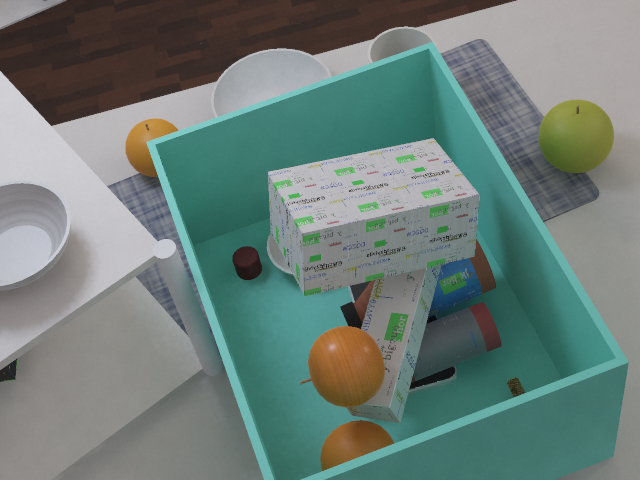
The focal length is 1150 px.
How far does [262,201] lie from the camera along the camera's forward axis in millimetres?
1232

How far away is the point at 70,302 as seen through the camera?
0.977m

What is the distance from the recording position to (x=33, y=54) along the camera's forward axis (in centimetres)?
255.4

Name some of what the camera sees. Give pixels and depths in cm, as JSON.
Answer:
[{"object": "cylinder", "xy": [247, 263], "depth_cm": 119.2}]

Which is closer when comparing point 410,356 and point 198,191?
point 410,356

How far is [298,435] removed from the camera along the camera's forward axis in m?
1.096

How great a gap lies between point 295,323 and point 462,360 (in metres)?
0.183

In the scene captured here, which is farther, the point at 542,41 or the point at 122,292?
the point at 542,41

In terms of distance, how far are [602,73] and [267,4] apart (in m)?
1.343

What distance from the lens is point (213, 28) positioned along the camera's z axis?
2.527m

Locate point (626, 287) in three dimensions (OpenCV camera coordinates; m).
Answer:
(0.306, 0.047, 1.151)

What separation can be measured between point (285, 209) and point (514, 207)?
212 millimetres

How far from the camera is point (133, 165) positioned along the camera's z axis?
1.290m

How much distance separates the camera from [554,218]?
47.74 inches

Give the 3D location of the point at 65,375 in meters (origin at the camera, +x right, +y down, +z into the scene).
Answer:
(-0.257, 0.137, 1.167)

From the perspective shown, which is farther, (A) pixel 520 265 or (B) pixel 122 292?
(B) pixel 122 292

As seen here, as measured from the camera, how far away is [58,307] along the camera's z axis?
38.39 inches

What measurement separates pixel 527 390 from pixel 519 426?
166mm
